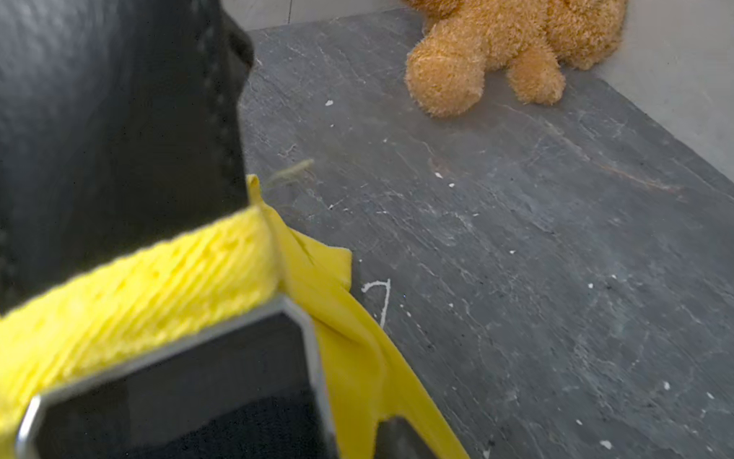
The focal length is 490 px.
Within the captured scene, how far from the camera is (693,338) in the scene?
17.04 inches

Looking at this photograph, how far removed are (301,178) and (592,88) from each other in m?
0.37

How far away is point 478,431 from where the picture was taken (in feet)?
1.14

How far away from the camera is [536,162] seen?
51.5cm

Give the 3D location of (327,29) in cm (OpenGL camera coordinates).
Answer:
(-5.1, 23.4, -59.2)

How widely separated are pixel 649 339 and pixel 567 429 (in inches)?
4.08

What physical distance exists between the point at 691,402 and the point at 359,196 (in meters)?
0.25

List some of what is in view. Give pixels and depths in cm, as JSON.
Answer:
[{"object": "black belt", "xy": [64, 26], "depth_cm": 4.7}]

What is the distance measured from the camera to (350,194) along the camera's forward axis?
1.436 feet

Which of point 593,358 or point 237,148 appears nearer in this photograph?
point 237,148

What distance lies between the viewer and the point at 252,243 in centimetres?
6.1

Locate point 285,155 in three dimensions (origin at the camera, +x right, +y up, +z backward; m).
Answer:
(-0.079, 0.065, -0.449)

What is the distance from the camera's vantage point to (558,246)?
1.497ft

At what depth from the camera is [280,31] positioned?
0.57m

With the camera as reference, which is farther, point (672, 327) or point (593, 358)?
point (672, 327)

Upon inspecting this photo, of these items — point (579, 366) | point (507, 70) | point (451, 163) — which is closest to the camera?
point (579, 366)

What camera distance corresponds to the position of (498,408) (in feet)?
1.18

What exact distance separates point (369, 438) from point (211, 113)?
0.855 feet
